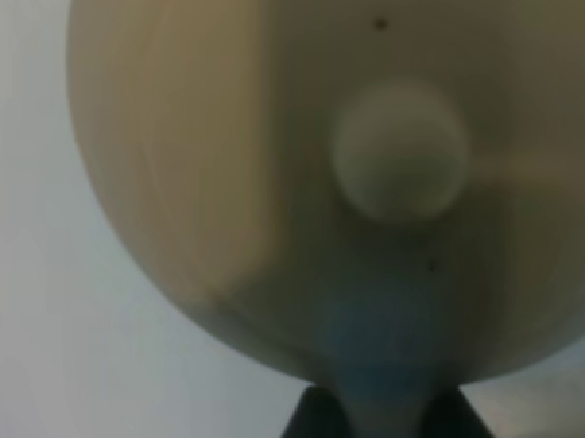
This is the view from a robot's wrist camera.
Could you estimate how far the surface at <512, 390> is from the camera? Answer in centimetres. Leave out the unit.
20.5
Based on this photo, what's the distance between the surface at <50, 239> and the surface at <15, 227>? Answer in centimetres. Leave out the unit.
1.9
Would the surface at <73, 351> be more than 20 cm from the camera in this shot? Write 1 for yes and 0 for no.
1
